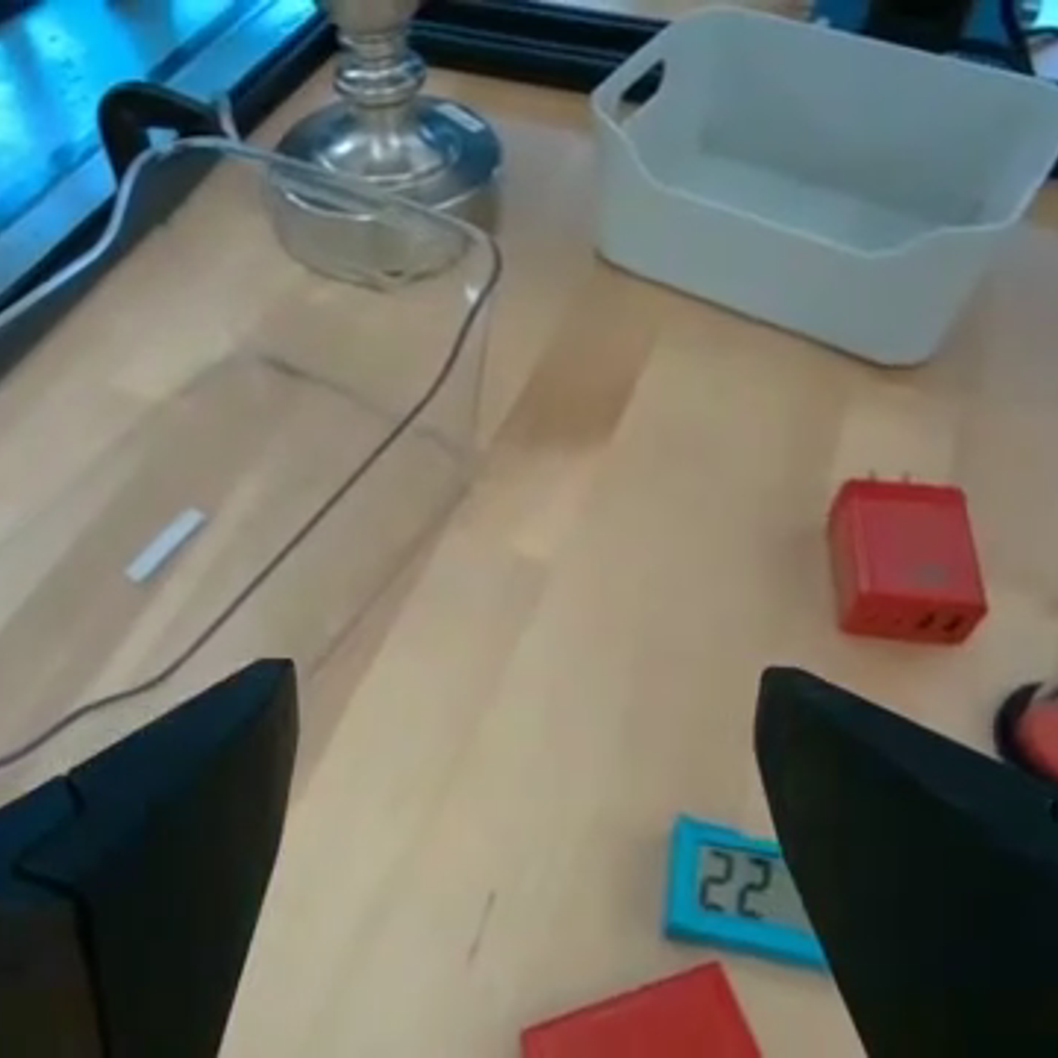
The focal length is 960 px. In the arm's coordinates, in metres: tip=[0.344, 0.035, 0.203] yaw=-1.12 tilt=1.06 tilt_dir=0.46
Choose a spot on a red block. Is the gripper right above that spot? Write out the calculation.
Red block: at (906, 568)
Going straight down, the gripper lands: below the picture
Offset right in the picture: about 0.159 m
Offset up in the picture: about 0.160 m
Picture right, in the arm's axes = (cos(yaw), sin(yaw)) = (cos(-1.12), sin(-1.12)) = (0.436, -0.900)
Picture up, in the arm's axes = (-sin(yaw), cos(yaw)) = (0.900, 0.436)
Move = offset right * picture right + offset up * picture up = 0.159 * (0.436, -0.900) + 0.160 * (0.900, 0.436) = (0.213, -0.073) m
New position = tip + move = (0.344, 0.035) + (0.213, -0.073) = (0.557, -0.038) m
Length of the move = sqrt(0.213^2 + (-0.073)^2) = 0.225 m
Lined up (within 0.02 m)? 0.225 >= 0.02, so no
